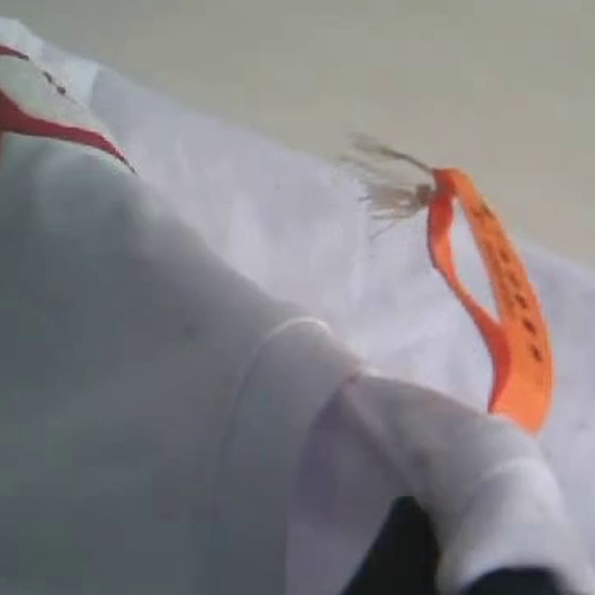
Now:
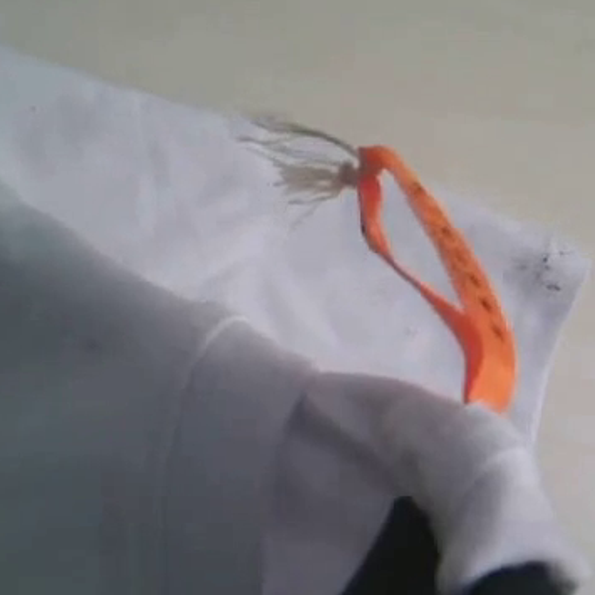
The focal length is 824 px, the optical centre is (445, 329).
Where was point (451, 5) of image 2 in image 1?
out of view
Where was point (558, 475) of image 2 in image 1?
out of view
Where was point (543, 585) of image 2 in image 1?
on the gripper
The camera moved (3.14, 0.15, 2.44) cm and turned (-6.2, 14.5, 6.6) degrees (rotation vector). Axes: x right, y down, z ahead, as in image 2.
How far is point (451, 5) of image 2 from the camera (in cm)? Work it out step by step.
In image 1: out of view, so can't triangulate
Depth: about 35.1 cm
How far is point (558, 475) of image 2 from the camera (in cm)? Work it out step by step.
In image 1: out of view, so can't triangulate
Depth: about 35.3 cm
